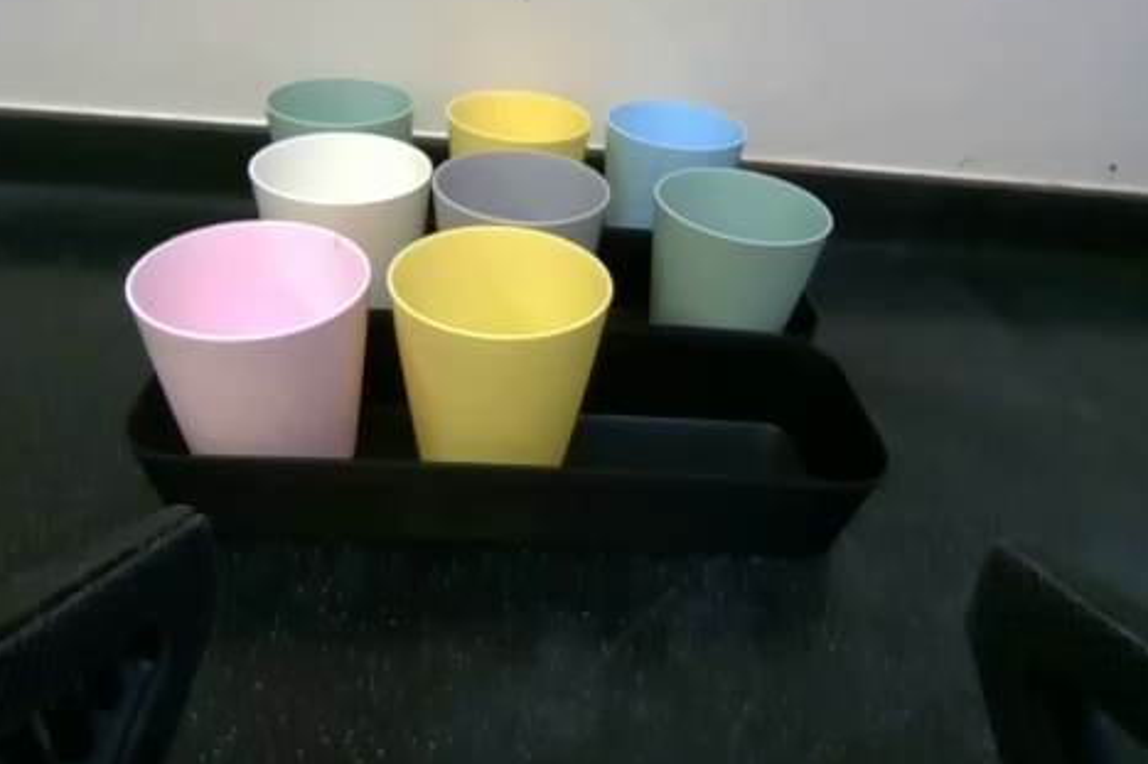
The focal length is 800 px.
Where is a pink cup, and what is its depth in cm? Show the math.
Position in the image: (251, 288)
Edge pixels: (243, 452), (250, 221)
Apparent span = √((250 − 243)² + (452 − 221)²) = 231 px
Actual span ≈ 7.9 cm
Distance from the camera = focal length × actual span / apparent span = 800 × 7.9 / 231 = 27.4 cm
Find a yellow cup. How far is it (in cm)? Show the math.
Position in the image: (502, 291)
Edge pixels: (500, 227), (500, 463)
Apparent span = 463 − 227 = 236 px
Actual span ≈ 8.6 cm
Distance from the camera = focal length × actual span / apparent span = 800 × 8.6 / 236 = 29.2 cm
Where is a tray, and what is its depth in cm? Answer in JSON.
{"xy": [699, 389], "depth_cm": 33.7}
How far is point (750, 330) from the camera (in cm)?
33.9
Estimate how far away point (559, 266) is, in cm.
29.3
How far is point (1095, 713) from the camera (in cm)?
6.8
